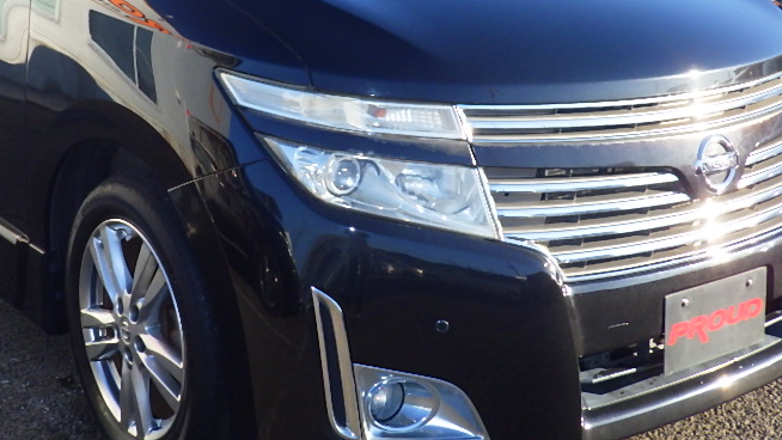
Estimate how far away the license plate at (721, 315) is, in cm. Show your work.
Edge pixels: (765, 268), (665, 374)
Real size: about 30.2 cm
Apparent size = sqrt((765 - 665)^2 + (374 - 268)^2) = 146 px
Focal length: about 1200 px
Distance from the camera = focal length * real size / apparent size = 1200 * 30.2 / 146 = 248.2 cm
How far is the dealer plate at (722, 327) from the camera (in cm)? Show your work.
Edge pixels: (765, 267), (665, 374)
Real size: about 30.3 cm
Apparent size = sqrt((765 - 665)^2 + (374 - 267)^2) = 146 px
Distance from the camera = focal length * real size / apparent size = 1200 * 30.3 / 146 = 249.0 cm
